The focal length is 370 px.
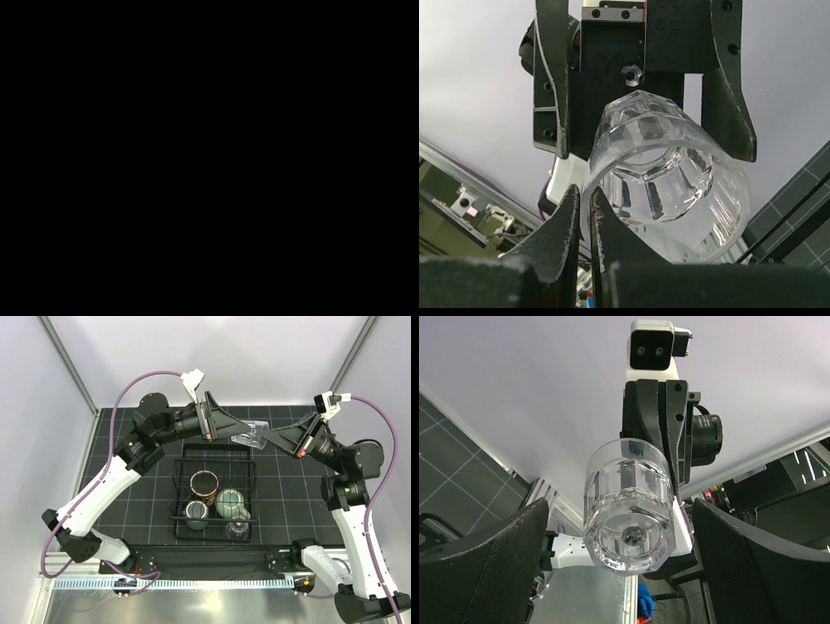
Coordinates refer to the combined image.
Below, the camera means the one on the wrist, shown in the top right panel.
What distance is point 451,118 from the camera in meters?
0.908

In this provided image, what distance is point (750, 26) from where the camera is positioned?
2.686 feet

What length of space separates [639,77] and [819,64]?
73.7 centimetres

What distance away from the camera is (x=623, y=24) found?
25.4 cm

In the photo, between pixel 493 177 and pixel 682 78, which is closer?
pixel 682 78

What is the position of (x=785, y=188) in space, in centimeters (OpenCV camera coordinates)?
(36.6, 7.8, 88.5)

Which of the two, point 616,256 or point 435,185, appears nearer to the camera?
point 616,256

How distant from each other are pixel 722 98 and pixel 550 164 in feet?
2.524

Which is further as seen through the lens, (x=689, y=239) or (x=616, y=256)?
(x=689, y=239)

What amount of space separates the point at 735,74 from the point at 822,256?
598 mm

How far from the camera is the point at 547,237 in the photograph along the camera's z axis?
0.089 meters

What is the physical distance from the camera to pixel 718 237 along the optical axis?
6.10 inches

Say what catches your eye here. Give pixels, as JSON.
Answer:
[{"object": "clear glass", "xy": [668, 193]}]

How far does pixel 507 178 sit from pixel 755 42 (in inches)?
26.80

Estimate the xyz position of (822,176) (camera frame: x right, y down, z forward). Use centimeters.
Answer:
(41.1, 4.7, 81.0)

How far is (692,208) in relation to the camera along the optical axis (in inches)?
6.60

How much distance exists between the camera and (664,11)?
0.811 feet

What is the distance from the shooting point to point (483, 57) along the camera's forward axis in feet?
2.802
